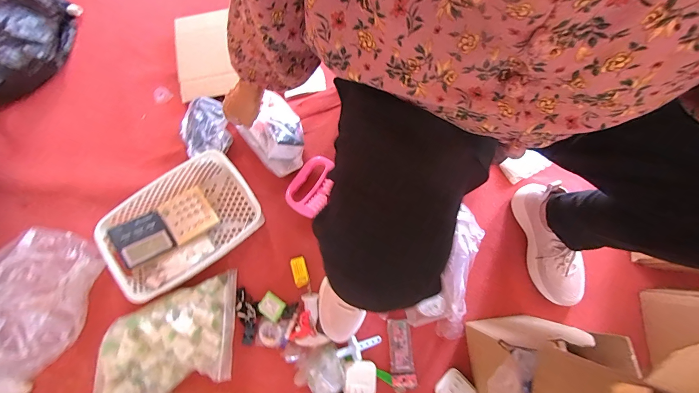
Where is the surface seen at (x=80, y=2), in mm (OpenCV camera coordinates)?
(-723, -522, 818)

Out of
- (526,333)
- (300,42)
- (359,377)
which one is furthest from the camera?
(359,377)

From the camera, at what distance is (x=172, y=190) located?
642 millimetres

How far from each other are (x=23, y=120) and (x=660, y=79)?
1.105 m

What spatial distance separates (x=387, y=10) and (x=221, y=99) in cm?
63.3

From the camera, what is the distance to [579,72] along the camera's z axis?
0.202 m

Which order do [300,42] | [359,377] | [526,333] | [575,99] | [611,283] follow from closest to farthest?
[575,99] → [300,42] → [526,333] → [359,377] → [611,283]

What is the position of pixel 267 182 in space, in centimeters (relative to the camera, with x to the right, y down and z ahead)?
(-19.1, -3.2, 70.6)

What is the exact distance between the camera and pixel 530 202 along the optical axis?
24.88 inches

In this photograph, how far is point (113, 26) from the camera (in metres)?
0.873

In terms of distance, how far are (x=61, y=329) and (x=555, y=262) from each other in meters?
1.005

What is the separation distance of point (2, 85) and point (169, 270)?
0.587 metres

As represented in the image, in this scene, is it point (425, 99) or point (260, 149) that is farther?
point (260, 149)

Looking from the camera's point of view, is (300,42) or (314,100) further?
(314,100)

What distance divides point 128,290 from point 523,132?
68.9 cm

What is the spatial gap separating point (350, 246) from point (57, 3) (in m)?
1.051

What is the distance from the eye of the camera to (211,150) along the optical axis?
0.634 metres

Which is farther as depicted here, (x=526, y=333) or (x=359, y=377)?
(x=359, y=377)

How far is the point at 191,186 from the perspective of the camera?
2.179 feet

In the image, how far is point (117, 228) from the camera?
59.9 centimetres

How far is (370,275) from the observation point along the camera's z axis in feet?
0.900

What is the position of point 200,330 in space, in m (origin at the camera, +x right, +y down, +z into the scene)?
(-0.274, 0.247, 0.558)

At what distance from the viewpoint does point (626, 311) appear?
61.6 centimetres
